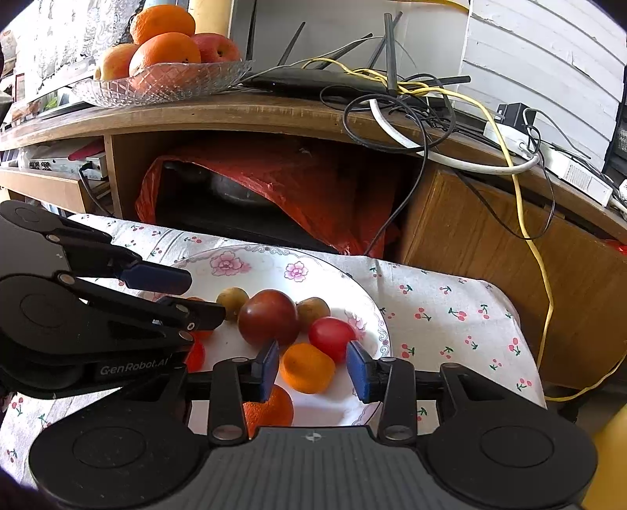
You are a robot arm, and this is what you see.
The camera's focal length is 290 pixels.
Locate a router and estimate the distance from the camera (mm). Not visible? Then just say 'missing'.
(391, 90), 316 mm
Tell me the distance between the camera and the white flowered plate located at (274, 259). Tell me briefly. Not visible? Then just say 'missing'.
Depth: 242 mm.
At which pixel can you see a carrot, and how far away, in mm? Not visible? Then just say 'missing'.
missing
